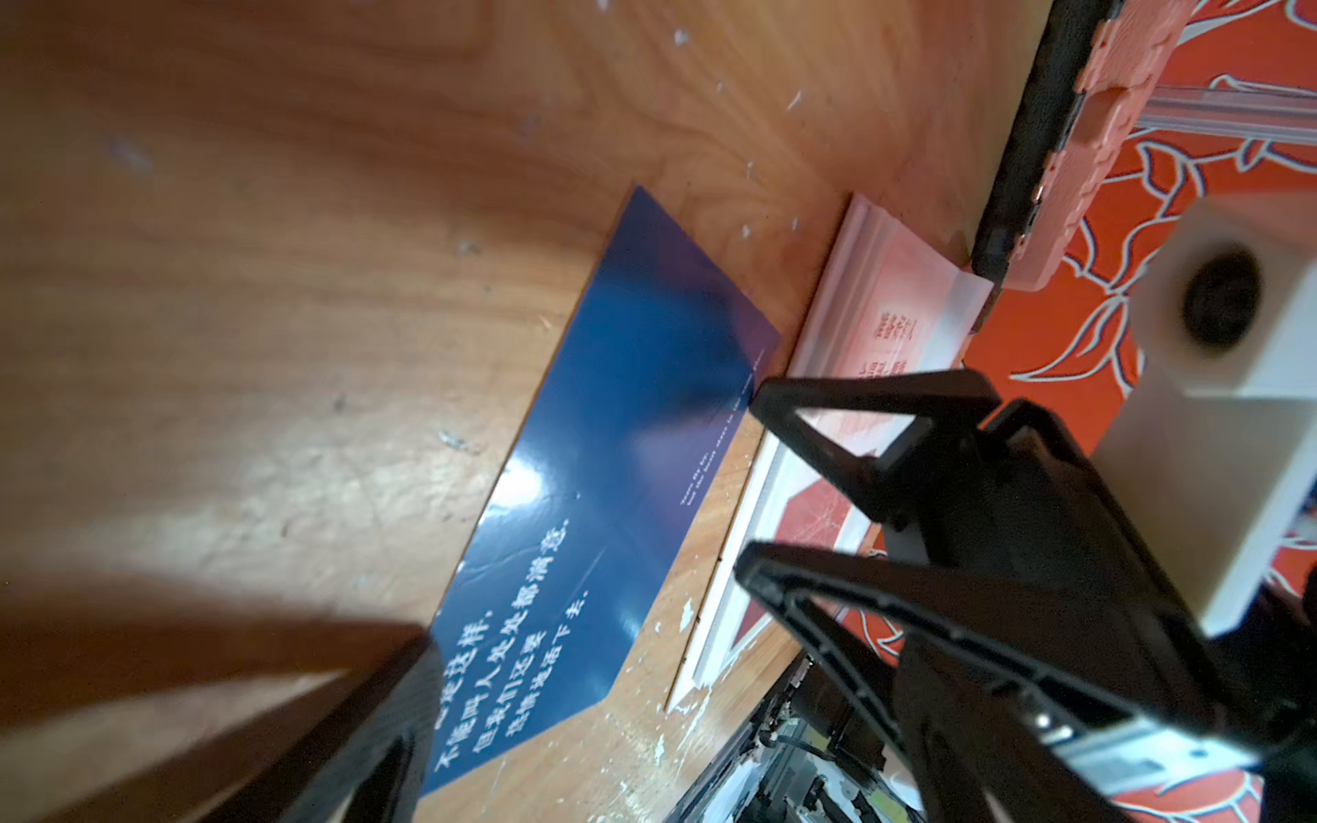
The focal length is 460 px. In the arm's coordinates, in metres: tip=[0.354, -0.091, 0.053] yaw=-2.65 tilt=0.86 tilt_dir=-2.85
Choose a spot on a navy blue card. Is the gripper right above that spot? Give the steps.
Navy blue card: at (669, 341)
Spot straight below the gripper: (557, 556)
Gap right in the picture ~ 0.041 m
Gap up in the picture ~ 0.040 m
Picture right, in the arm's axes = (cos(yaw), sin(yaw)) = (cos(-2.65), sin(-2.65)) = (-0.882, -0.472)
Picture up, in the arm's axes = (-sin(yaw), cos(yaw)) = (0.472, -0.882)
Move = gap right * picture right + gap up * picture up = 0.041 * (-0.882, -0.472) + 0.040 * (0.472, -0.882) = (-0.017, -0.055) m
Goal = tip + move = (0.354, -0.091) + (-0.017, -0.055) = (0.337, -0.146) m
Length of the move = sqrt((-0.017)**2 + (-0.055)**2) = 0.058 m
Lined up (within 0.02 m)? 0.058 >= 0.02, so no
